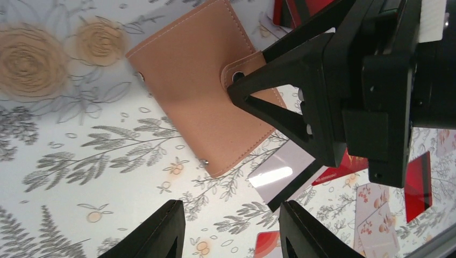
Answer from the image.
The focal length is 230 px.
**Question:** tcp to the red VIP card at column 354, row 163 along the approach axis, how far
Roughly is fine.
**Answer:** That'd be 0.14 m.

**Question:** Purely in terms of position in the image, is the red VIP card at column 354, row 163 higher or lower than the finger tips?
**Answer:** The red VIP card at column 354, row 163 is higher in the image.

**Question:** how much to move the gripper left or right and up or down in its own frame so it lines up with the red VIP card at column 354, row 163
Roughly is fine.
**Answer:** Shift 0.13 m to the right and 0.07 m down.

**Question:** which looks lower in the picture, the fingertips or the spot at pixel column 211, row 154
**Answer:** In the picture, the fingertips appear lower than the spot at pixel column 211, row 154.

